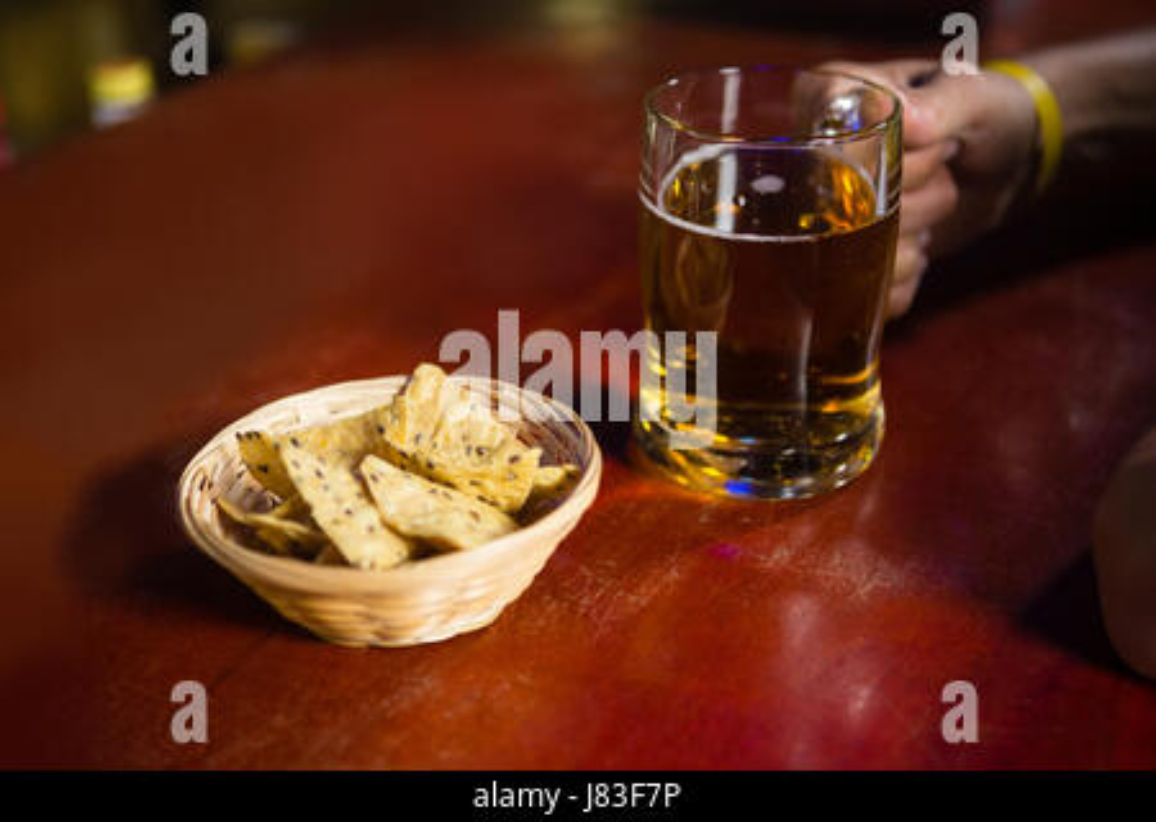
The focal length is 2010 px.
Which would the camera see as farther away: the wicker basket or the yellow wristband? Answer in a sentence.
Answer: From the camera's viewpoint, the farther of the wicker basket and the yellow wristband is the yellow wristband.
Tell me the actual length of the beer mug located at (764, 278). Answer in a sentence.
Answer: The real-world length of the beer mug located at (764, 278) comes to approximately 15.4 cm.
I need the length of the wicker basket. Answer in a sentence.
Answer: The estimated length of the wicker basket is 12.3 cm.
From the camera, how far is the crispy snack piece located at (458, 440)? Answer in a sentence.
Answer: The photo places the crispy snack piece located at (458, 440) at a depth of 68.5 cm.
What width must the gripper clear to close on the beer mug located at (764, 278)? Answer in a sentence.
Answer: To fit around the beer mug located at (764, 278), the fingers should spread 8.9 cm.
